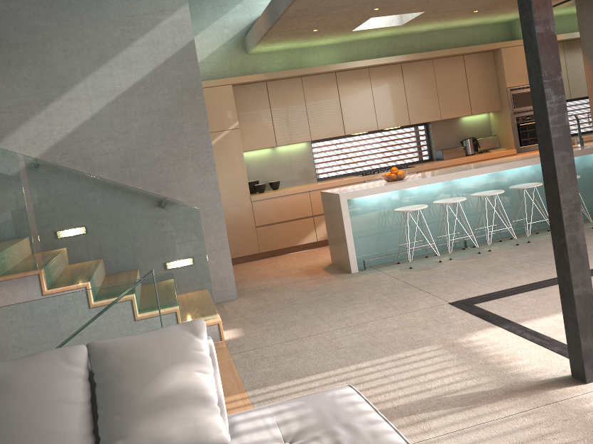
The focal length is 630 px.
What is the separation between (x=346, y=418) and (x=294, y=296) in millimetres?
3867

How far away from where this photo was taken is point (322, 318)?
5461 millimetres

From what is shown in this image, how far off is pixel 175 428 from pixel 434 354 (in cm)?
223

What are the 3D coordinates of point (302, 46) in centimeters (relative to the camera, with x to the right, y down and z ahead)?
(8, -263, 921)

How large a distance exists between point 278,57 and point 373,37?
1506 millimetres

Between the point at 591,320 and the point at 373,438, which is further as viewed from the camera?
the point at 591,320

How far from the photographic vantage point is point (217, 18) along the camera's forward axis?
29.7 ft

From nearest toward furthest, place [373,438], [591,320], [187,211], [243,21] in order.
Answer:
[373,438], [591,320], [187,211], [243,21]

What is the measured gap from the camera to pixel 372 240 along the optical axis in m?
7.21

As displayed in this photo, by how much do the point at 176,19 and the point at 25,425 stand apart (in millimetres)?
4909

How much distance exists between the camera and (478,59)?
9.59 m

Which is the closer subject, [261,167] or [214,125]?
[214,125]

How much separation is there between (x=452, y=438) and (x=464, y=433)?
0.07 meters

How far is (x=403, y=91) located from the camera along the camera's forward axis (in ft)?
30.7

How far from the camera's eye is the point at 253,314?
5.98m

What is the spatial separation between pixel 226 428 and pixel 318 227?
6428 mm

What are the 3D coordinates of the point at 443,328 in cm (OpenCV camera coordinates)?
(108, 78, 469)

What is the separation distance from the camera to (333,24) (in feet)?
25.7

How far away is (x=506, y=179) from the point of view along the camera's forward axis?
7.53 m

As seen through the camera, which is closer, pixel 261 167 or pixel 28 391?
pixel 28 391

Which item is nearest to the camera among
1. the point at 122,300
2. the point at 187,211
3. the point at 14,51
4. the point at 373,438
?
the point at 373,438

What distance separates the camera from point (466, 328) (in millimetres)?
4585

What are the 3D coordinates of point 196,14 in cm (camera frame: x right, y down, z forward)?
(-146, -303, 897)
